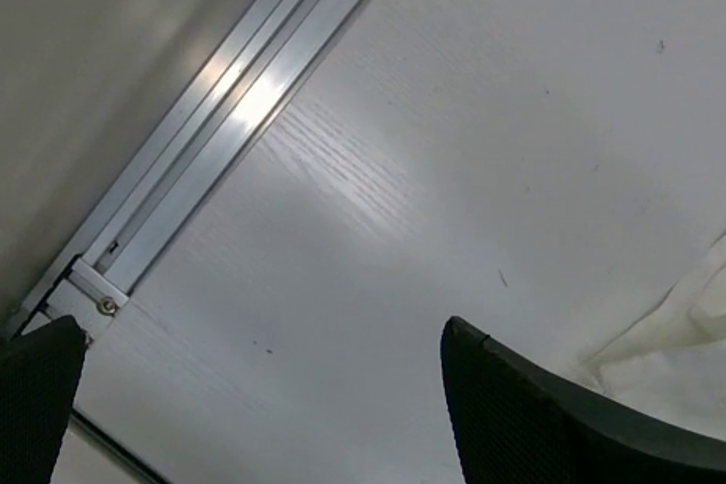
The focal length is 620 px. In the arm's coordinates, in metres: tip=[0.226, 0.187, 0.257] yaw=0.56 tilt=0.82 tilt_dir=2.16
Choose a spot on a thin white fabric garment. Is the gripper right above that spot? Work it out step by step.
Thin white fabric garment: pixel (700, 365)
Spot straight below the gripper: (286, 254)
Offset right in the image ≈ 0.265 m
Offset up in the image ≈ -0.068 m
Image right, in the arm's axes = (cos(yaw), sin(yaw)) = (cos(0.56), sin(0.56)) = (0.847, 0.531)
Image up, in the arm's axes = (-sin(yaw), cos(yaw)) = (-0.531, 0.847)
Move = offset right · image right + offset up · image up = 0.265 · (0.847, 0.531) + (-0.068) · (-0.531, 0.847) = (0.261, 0.083) m
Target = tip + move = (0.226, 0.187) + (0.261, 0.083) = (0.487, 0.270) m
Distance to move = √(0.261² + 0.083²) = 0.274 m
Lined up (within 0.02 m)? 0.274 ≥ 0.02, so no
